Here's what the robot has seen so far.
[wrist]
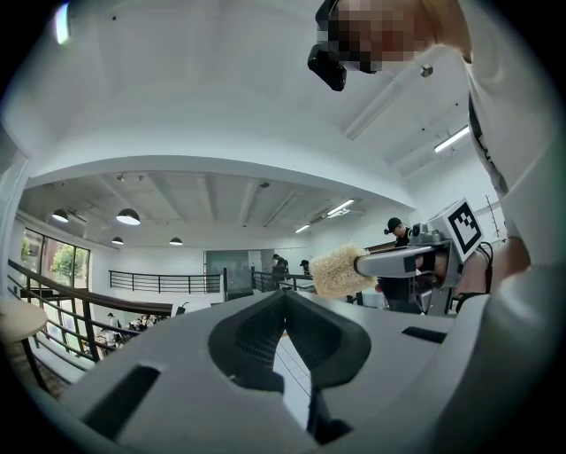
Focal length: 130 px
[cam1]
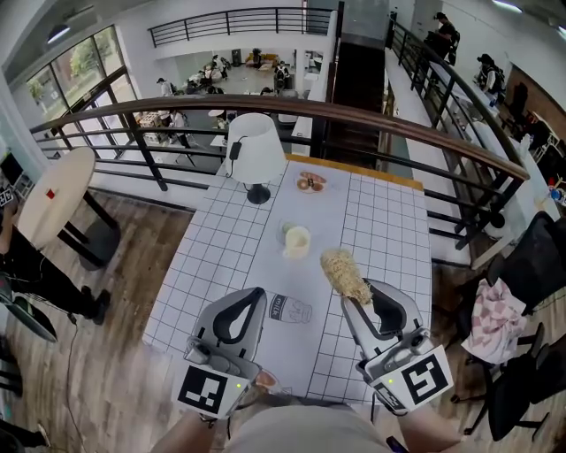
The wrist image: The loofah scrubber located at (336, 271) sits 0.17 meters from the camera.
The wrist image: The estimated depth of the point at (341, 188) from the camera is 1.72 meters.
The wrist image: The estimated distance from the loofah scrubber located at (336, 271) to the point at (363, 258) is 0.04 meters.
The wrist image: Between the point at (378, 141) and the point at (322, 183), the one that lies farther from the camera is the point at (378, 141).
